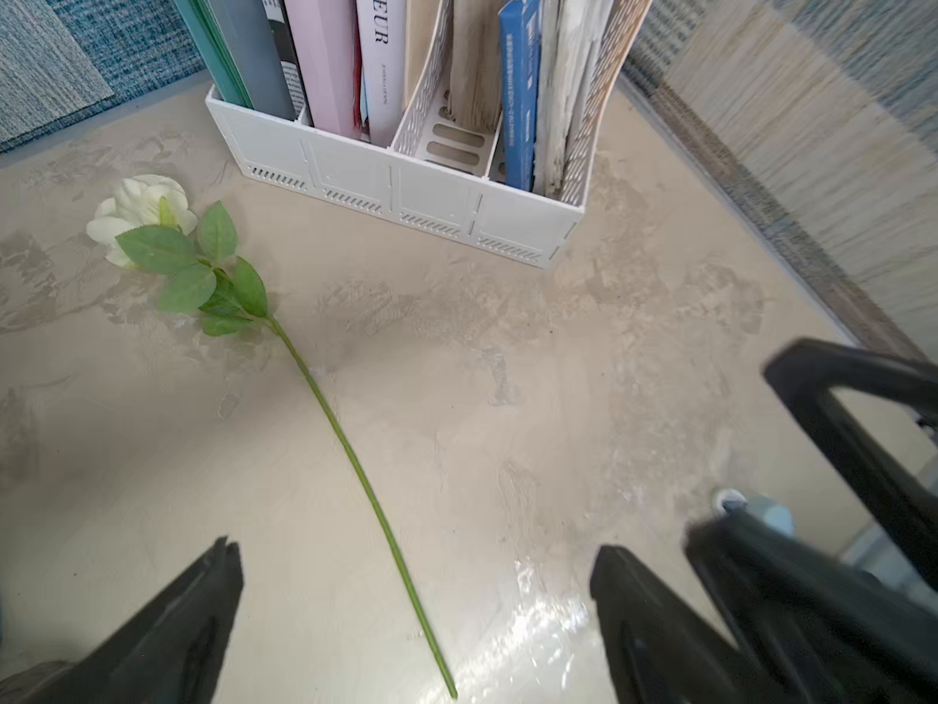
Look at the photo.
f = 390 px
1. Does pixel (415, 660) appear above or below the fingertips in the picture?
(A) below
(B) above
(A)
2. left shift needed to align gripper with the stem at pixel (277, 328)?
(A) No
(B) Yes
(B)
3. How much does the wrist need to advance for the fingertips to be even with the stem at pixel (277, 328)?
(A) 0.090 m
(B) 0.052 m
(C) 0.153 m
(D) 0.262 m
(D)
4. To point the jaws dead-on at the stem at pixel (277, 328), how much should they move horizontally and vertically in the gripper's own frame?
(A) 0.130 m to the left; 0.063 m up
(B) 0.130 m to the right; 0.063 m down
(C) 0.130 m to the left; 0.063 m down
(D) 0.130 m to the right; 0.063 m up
(C)
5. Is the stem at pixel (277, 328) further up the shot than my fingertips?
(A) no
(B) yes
(B)
